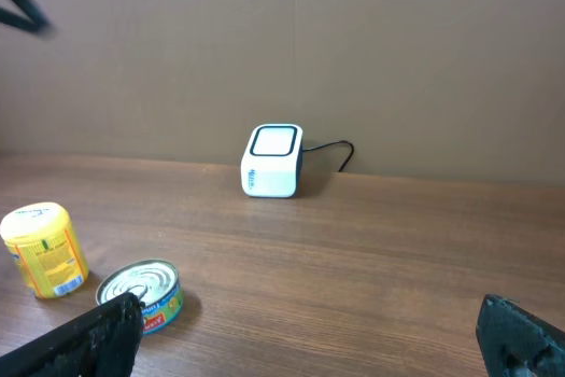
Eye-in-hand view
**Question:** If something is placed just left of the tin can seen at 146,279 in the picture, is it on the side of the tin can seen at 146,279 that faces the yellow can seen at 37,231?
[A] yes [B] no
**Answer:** [A]

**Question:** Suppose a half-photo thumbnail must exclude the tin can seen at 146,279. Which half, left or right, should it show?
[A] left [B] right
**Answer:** [B]

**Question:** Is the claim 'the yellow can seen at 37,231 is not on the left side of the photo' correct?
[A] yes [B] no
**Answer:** [B]

